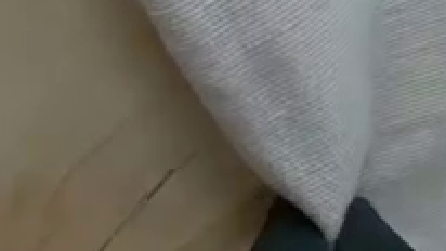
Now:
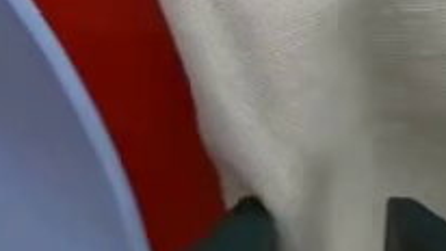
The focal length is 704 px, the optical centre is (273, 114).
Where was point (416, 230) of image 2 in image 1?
on the gripper
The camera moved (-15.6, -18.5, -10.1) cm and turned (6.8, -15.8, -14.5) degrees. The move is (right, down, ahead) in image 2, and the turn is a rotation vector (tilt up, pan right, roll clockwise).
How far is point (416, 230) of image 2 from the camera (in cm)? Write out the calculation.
Same point in image 1: it moves with the camera, so can't triangulate
Depth ≈ 9.2 cm
